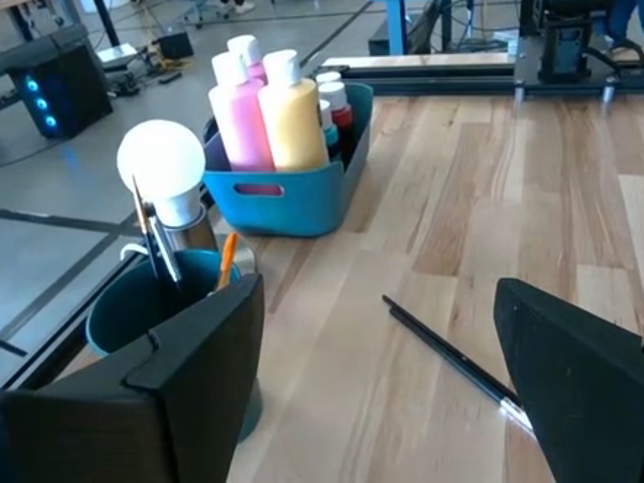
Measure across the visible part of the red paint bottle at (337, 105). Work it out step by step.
Physical size ~ 7.6 cm
Endpoints: (329, 81), (353, 152)
Size in the image = sqrt((353 - 329)**2 + (152 - 81)**2) = 75 px
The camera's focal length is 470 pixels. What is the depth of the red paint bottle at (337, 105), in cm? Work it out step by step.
Distance = focal length * physical size / size in the image = 470 * 7.6 / 75 = 47.6 cm
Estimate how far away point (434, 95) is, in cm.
68.5
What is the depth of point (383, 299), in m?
0.371
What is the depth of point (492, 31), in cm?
269.6
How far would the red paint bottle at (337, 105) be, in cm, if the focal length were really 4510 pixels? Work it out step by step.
Distance = focal length * physical size / size in the image = 4510 * 7.6 / 75 = 457.0 cm
